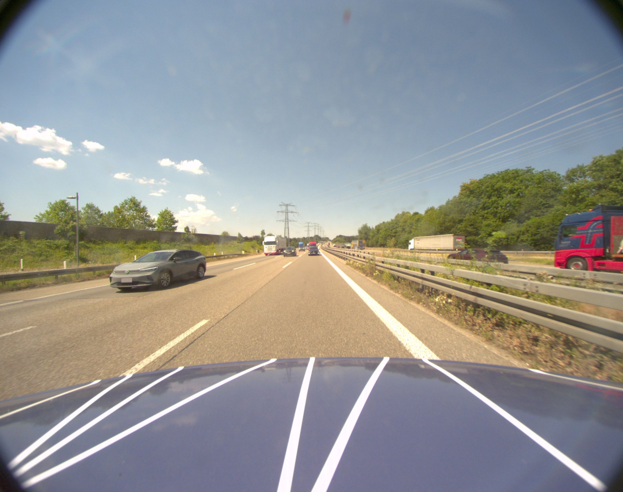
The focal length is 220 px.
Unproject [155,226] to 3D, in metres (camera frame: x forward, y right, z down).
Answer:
(47.18, -33.92, -4.63)

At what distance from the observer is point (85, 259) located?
88.6 feet

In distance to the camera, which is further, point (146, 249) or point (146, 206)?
point (146, 206)

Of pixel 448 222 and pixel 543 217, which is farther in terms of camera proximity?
pixel 448 222

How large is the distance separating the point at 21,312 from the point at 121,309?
119 inches

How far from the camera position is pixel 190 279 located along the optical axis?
1082cm

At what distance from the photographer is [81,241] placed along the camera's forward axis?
26.9m

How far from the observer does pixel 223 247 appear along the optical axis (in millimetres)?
60273

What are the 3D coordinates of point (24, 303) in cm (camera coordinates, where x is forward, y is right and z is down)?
(772, -1018, 194)

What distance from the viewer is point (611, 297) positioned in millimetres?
4287

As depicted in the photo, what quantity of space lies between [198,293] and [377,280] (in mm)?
7287

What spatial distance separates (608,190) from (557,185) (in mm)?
14459

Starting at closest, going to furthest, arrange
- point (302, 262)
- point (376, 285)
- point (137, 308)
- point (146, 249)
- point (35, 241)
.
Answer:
point (137, 308)
point (376, 285)
point (302, 262)
point (35, 241)
point (146, 249)

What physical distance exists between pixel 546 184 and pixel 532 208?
190 inches

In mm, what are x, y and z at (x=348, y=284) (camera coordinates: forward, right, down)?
(9207, 1490, 1526)

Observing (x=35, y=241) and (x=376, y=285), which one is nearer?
(x=376, y=285)

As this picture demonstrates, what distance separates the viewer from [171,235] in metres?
45.5

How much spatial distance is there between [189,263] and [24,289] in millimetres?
7321

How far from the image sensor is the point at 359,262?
48.3ft

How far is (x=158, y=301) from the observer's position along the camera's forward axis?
23.9ft

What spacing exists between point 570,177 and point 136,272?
5984 cm

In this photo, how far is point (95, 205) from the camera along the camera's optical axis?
158 feet

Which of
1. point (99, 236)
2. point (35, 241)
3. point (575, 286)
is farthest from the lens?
point (99, 236)
